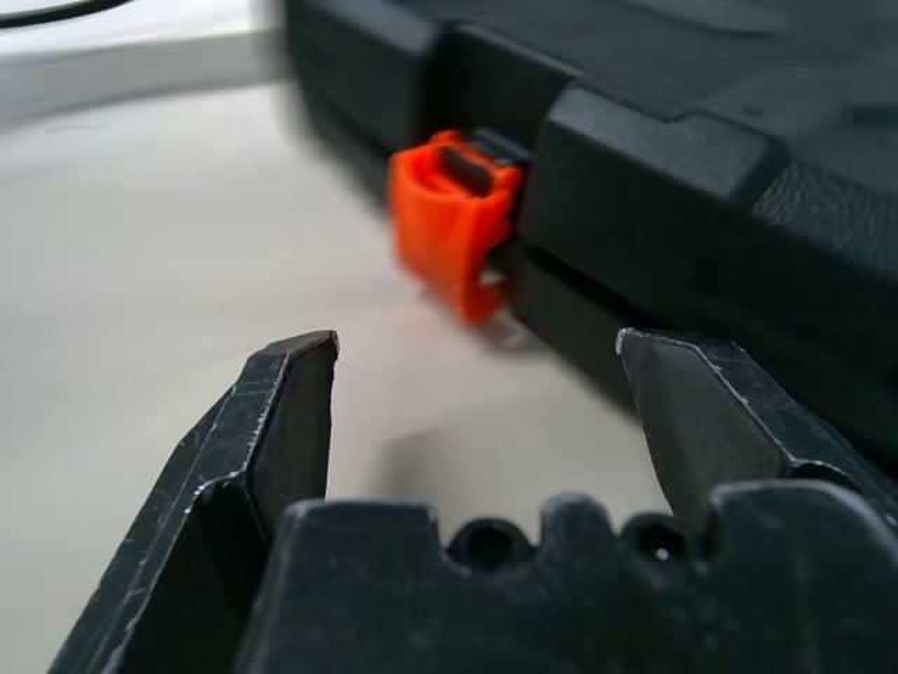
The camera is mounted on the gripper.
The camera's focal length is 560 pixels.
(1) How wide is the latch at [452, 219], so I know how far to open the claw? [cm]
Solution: It measures about 3 centimetres.
